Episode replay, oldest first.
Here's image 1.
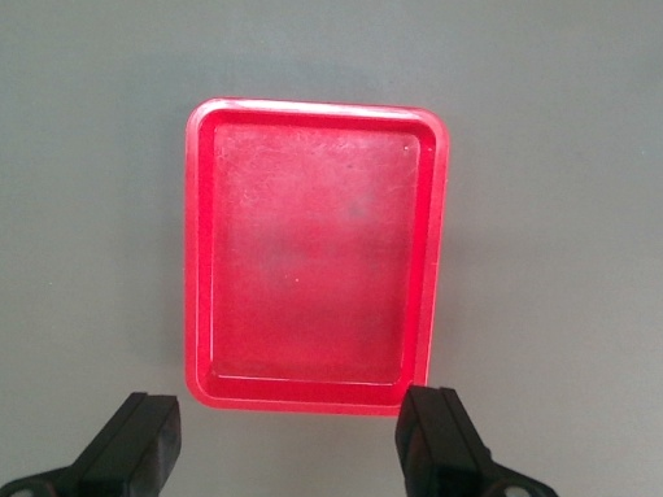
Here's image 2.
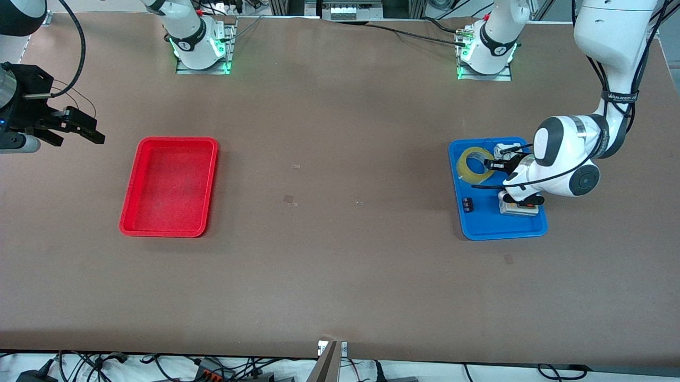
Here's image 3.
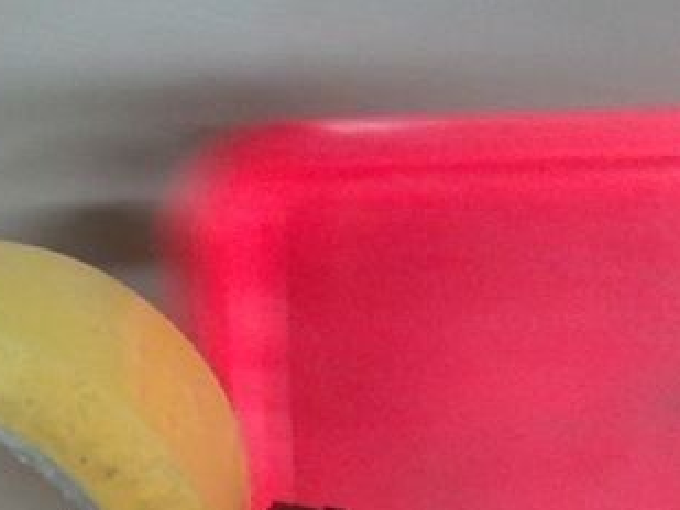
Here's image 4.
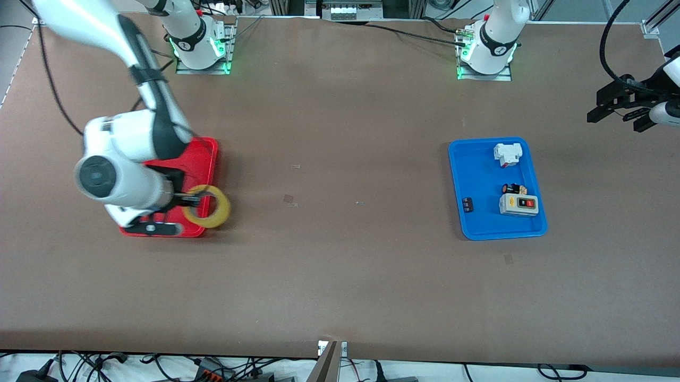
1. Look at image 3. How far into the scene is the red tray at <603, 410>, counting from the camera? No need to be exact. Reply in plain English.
The camera sees the red tray at <603, 410> at a depth of 31 cm.
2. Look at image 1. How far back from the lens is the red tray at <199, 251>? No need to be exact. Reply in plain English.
Relative to the camera, the red tray at <199, 251> sits at a depth of 53 cm.
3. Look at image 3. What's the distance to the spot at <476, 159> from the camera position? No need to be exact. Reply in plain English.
The image puts the spot at <476, 159> at a depth of 28 cm.
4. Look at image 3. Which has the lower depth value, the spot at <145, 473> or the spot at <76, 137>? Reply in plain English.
Of the spot at <145, 473> and the spot at <76, 137>, the camera is closer to the spot at <145, 473>.
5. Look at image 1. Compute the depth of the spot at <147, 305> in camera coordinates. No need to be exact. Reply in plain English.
The depth of the spot at <147, 305> is 56 cm.
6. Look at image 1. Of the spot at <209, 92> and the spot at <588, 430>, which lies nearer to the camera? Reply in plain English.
Between the spot at <209, 92> and the spot at <588, 430>, the one more in the foreground is the spot at <209, 92>.
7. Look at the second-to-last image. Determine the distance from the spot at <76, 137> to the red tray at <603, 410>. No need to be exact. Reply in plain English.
The straight-line distance between the spot at <76, 137> and the red tray at <603, 410> is 21 cm.
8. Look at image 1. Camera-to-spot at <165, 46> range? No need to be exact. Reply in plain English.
The range from the camera to the spot at <165, 46> is 51 cm.
